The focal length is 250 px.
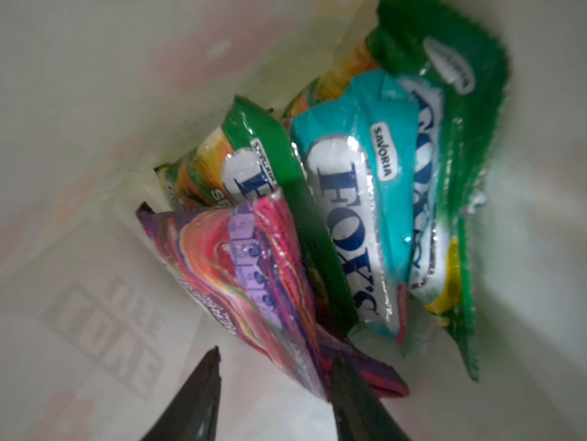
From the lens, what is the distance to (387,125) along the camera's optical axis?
95 millimetres

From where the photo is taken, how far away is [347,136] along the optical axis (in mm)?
96

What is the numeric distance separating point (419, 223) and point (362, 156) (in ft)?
0.129

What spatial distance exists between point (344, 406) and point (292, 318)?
29mm

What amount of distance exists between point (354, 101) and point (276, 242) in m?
0.058

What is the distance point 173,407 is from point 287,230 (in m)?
0.059

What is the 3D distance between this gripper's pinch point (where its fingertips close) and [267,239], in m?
0.044

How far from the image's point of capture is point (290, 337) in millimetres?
95

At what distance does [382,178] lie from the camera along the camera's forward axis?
101 mm

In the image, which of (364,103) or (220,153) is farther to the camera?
(220,153)

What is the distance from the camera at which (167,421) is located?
0.060 metres

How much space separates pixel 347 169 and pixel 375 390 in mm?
93

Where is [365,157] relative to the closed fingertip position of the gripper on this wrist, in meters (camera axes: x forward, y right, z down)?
(0.004, 0.036, -0.073)

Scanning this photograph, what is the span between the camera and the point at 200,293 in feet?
0.399

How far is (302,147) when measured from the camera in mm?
103

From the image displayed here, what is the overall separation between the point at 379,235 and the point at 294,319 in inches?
1.97

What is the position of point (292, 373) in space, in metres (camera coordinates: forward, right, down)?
(0.107, -0.001, 0.062)

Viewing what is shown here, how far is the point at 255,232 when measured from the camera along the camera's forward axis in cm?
9.1

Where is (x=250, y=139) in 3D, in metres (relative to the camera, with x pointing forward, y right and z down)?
(0.107, -0.020, -0.033)

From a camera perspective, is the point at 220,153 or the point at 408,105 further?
the point at 220,153

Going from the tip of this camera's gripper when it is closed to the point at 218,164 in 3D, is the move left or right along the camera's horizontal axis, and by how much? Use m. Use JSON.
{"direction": "left", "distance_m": 0.030}

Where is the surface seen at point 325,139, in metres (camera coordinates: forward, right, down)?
(0.098, 0.012, -0.030)

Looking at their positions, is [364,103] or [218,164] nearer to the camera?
[364,103]

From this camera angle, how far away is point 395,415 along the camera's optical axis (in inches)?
6.53
